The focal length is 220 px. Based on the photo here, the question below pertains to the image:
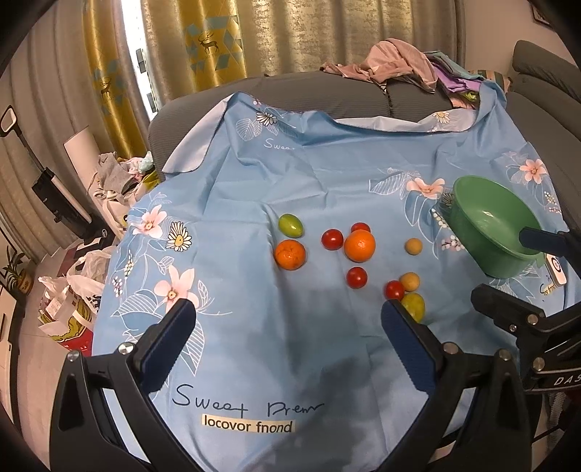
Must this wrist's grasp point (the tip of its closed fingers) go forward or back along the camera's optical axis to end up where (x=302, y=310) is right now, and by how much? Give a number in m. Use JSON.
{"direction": "forward", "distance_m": 0.135}

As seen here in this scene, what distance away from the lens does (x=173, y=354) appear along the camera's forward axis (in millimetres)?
78

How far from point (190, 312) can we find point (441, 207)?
1.305 ft

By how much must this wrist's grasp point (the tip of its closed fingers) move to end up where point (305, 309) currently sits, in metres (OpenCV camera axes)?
(0.019, 0.056, 0.136)

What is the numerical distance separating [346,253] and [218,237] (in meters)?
0.206

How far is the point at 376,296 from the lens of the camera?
0.268m

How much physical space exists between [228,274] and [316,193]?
0.661 feet

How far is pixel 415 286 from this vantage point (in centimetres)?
25.2

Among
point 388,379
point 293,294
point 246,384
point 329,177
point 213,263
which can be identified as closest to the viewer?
point 388,379

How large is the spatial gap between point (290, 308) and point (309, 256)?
92 millimetres

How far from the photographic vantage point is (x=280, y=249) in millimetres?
303

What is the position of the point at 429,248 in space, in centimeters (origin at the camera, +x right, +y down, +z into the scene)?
(22.1, 1.7, 30.7)

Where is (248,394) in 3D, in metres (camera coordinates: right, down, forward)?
(-0.046, 0.171, 0.195)

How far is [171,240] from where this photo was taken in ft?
1.222

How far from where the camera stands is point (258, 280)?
0.289 meters

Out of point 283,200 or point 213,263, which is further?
point 283,200

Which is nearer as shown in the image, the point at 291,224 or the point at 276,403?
the point at 276,403

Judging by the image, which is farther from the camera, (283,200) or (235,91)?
(235,91)

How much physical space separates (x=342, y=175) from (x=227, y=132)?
331mm

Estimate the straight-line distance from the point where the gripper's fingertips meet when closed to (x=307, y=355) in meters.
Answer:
0.127

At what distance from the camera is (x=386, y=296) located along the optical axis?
0.255m

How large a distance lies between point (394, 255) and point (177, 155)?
600mm

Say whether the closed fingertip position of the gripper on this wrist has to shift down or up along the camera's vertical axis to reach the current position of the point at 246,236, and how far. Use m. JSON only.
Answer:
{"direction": "up", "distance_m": 0.036}

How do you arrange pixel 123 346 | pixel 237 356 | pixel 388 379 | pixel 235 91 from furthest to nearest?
pixel 235 91 → pixel 237 356 → pixel 388 379 → pixel 123 346

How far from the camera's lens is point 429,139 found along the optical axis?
21.89 inches

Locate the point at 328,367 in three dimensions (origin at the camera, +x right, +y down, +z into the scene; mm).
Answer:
(37, 129, 192)

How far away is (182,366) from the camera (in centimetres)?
21.8
